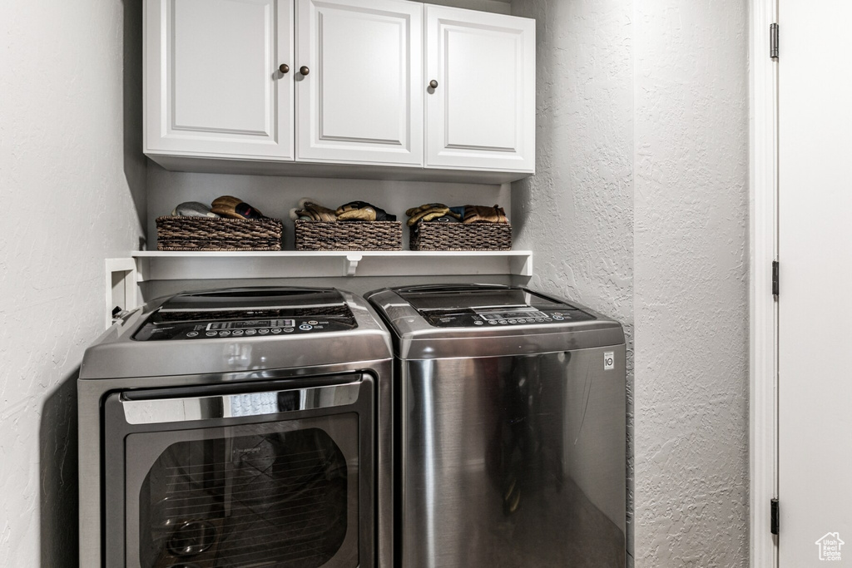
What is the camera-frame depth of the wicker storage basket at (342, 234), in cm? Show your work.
Edge pixels: (294, 235), (402, 235)
Physical span across the view ≈ 38.0 cm
Span in pixels = 402 − 294 = 108 px
Focal length ≈ 490 px
Depth = focal length × physical span ÷ span in pixels = 490 × 38.0 ÷ 108 = 172.4 cm
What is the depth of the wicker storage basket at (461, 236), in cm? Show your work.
Edge pixels: (409, 236), (512, 236)
Physical span across the view ≈ 39.0 cm
Span in pixels = 512 − 409 = 103 px
Depth = focal length × physical span ÷ span in pixels = 490 × 39.0 ÷ 103 = 185.5 cm
